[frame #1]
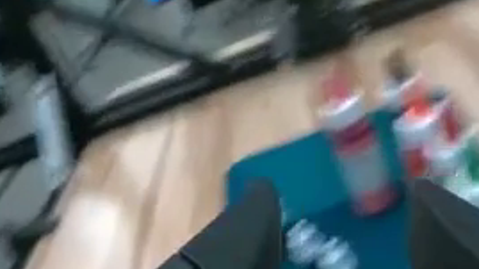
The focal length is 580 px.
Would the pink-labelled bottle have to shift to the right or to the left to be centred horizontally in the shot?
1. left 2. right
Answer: 1. left
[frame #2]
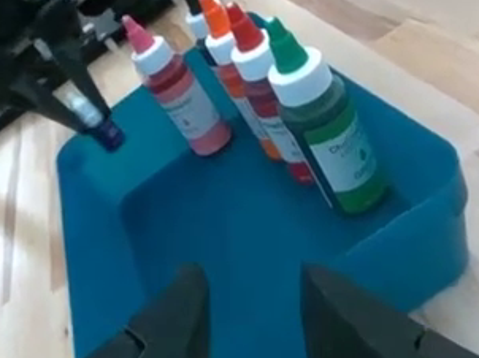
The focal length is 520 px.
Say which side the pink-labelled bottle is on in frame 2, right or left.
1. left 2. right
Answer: 1. left
